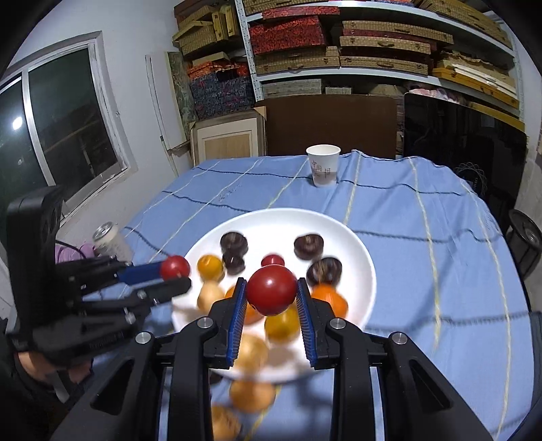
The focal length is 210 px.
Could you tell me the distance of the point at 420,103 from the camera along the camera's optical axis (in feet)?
2.410

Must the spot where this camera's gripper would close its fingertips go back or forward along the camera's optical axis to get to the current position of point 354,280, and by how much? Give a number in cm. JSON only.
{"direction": "forward", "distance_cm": 10.7}

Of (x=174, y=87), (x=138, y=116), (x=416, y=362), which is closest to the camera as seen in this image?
(x=416, y=362)

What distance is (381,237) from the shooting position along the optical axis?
0.997 ft

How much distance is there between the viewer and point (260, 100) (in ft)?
3.922

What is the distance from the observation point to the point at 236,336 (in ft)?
0.256

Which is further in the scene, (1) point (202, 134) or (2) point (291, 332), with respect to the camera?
(1) point (202, 134)

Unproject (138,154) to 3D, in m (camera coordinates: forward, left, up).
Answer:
(1.159, 0.924, 0.529)

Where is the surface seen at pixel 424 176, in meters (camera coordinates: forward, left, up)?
(0.408, -0.383, 0.138)

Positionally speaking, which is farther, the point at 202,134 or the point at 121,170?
the point at 202,134

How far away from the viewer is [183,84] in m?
1.257

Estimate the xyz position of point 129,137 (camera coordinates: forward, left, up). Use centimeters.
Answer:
(105.2, 95.9, 63.1)

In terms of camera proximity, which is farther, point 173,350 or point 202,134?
point 202,134

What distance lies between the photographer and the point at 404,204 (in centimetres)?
35.1

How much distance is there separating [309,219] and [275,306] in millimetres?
225

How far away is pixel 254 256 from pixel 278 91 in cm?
125.7

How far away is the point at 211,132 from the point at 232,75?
51.8 centimetres

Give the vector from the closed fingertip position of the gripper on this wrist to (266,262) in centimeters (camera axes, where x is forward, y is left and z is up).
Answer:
(13.2, 0.8, -0.3)

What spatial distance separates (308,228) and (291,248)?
0.041 metres

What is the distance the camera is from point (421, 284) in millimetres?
221

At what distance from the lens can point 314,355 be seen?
0.210 ft

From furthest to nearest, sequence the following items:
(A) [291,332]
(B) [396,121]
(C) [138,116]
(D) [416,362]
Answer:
(C) [138,116] → (B) [396,121] → (A) [291,332] → (D) [416,362]

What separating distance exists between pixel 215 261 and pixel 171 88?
162.0cm

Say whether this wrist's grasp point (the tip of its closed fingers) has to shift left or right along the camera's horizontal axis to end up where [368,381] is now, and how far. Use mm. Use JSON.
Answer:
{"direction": "right", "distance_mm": 28}

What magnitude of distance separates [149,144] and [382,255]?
1.543m

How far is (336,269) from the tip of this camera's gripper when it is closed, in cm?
13.4

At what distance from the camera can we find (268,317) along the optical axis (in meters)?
0.196
